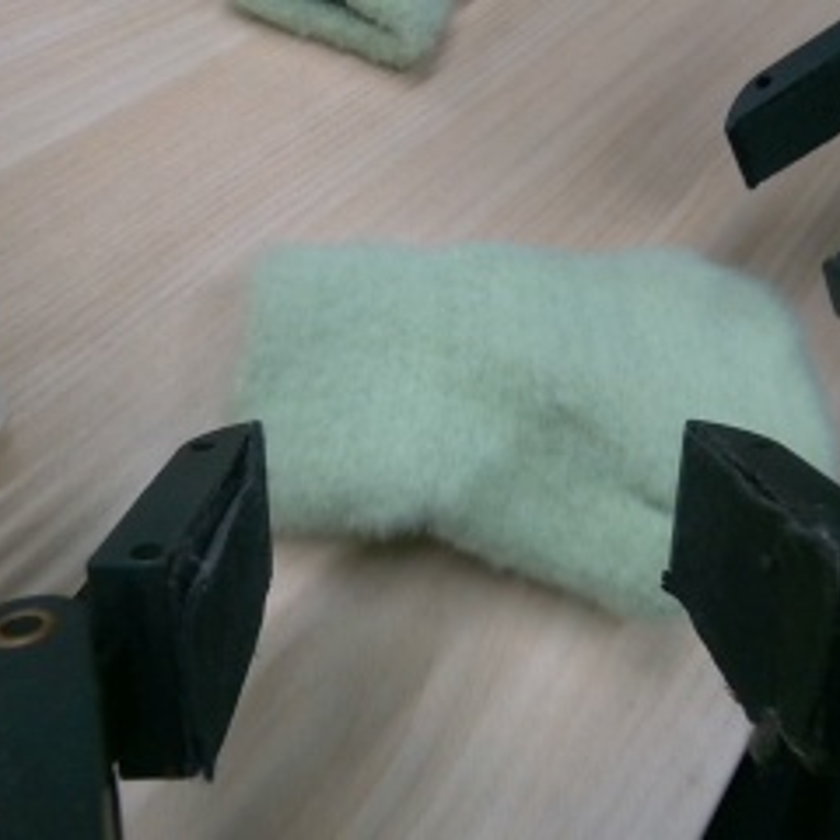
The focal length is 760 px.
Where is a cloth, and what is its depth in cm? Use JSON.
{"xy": [481, 376], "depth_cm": 12.6}
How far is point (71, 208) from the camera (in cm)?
16.5
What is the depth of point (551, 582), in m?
0.140
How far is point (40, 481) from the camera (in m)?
0.136
